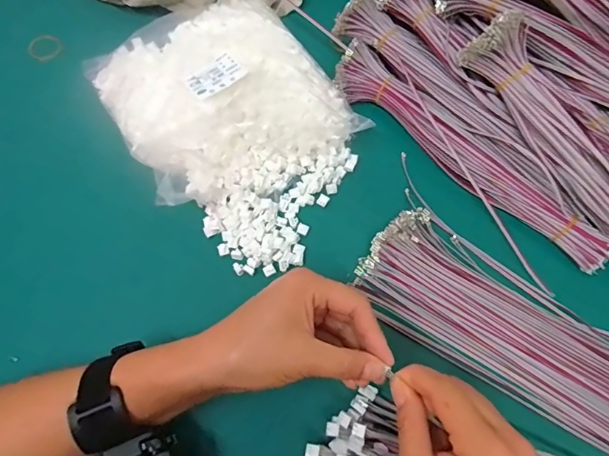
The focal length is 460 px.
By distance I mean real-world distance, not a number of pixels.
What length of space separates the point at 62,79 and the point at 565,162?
821 millimetres

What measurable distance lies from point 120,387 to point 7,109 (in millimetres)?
695

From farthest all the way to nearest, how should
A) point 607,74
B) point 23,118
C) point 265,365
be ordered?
point 23,118
point 607,74
point 265,365

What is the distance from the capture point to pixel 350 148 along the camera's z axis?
1.423ft

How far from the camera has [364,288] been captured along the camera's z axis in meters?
0.392

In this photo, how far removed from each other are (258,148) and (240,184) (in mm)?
39

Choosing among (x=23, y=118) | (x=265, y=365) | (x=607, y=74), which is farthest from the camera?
(x=23, y=118)

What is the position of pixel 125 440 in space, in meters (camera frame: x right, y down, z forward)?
(-0.116, 0.138, 0.319)

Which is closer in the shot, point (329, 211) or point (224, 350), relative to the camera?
point (224, 350)

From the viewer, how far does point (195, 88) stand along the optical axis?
1.319 ft

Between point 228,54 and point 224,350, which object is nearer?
point 224,350

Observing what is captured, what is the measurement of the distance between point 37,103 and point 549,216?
33.15 inches

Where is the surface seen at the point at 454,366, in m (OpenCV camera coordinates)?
(0.125, 0.114, 0.378)

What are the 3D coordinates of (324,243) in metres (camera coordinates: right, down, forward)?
(0.019, 0.014, 0.407)

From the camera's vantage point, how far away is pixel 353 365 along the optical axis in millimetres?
295

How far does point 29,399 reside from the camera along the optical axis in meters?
0.316

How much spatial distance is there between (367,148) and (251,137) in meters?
0.111

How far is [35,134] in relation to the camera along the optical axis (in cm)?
86.2

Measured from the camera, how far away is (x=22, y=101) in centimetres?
80.8

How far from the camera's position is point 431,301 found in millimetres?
380

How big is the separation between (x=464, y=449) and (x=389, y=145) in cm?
27.4

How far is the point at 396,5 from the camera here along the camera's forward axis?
1.328 ft
